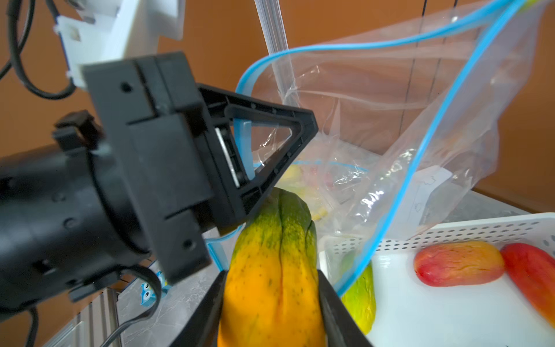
To bring the jaws onto the mango near column 270, row 241 vertically in the wrist view, the gripper should travel 0.02 meters up.
Measured against the claw, the white perforated basket near column 481, row 229 lies right.
In the gripper's forward direction, the gap from the tips to the white perforated basket near column 481, row 229 measures 0.17 meters.
Seen from the camera, the mango near column 270, row 241 lies at a depth of 0.09 meters.
